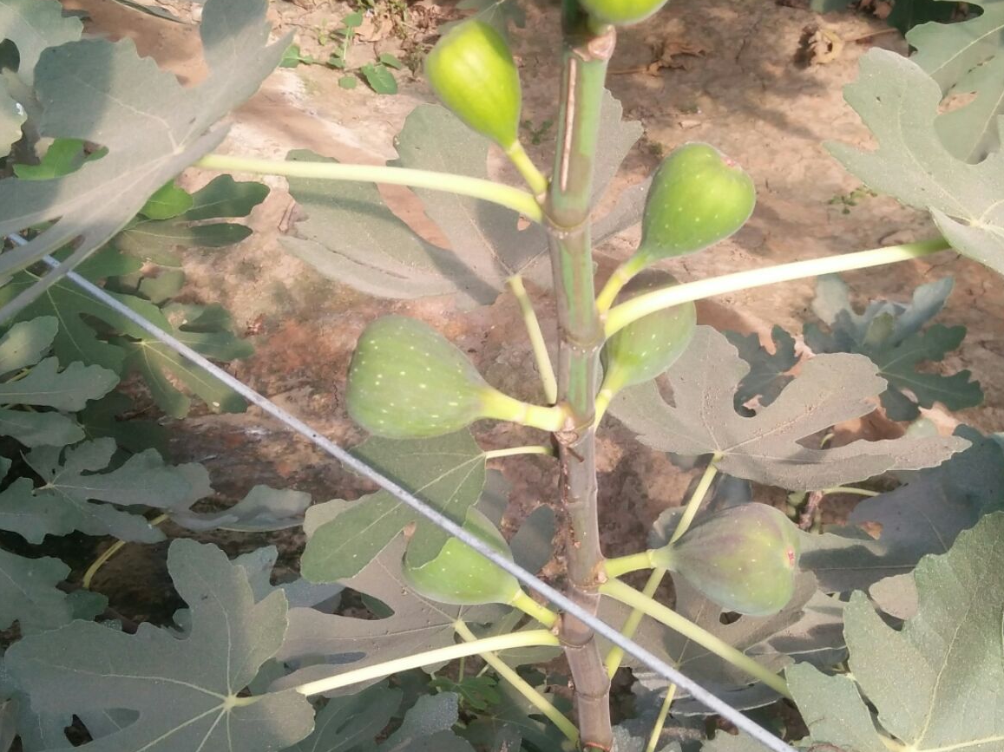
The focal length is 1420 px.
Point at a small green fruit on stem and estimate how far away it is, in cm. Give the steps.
Pixel: (425, 386)
Edge pixels: (351, 364), (561, 424)
Span in pixels = √((561 - 351)² + (424 - 364)²) = 218 px
Actual span ≈ 6.5 cm
Depth = focal length · actual span / span in pixels = 1420 · 6.5 / 218 = 42.3 cm
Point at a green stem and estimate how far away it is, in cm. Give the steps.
Pixel: (382, 176)
Edge pixels: (198, 160), (541, 208)
Span in pixels = √((541 - 198)² + (208 - 160)²) = 346 px
Actual span ≈ 9.9 cm
Depth = focal length · actual span / span in pixels = 1420 · 9.9 / 346 = 40.6 cm
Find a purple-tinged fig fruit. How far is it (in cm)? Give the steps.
Pixel: (741, 560)
Edge pixels: (667, 556), (797, 562)
Span in pixels = √((797 - 667)² + (562 - 556)²) = 130 px
Actual span ≈ 4.3 cm
Depth = focal length · actual span / span in pixels = 1420 · 4.3 / 130 = 47.0 cm
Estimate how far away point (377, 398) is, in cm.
41.8
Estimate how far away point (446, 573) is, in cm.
46.7
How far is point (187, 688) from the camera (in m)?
0.528
